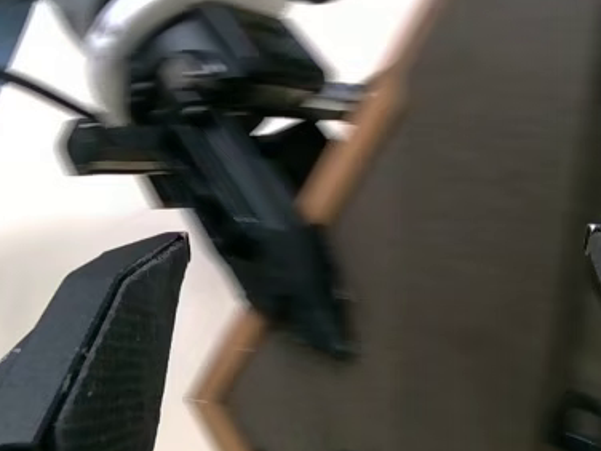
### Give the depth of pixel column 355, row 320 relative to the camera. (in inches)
It's 5.9 in away.

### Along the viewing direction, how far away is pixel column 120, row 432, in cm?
7.5 cm from the camera.

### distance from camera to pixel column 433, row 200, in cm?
Its depth is about 13.8 cm.

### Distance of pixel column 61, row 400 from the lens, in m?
About 0.064 m.

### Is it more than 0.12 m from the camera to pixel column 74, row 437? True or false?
false

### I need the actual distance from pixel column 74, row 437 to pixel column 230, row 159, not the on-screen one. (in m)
roughly 0.106 m

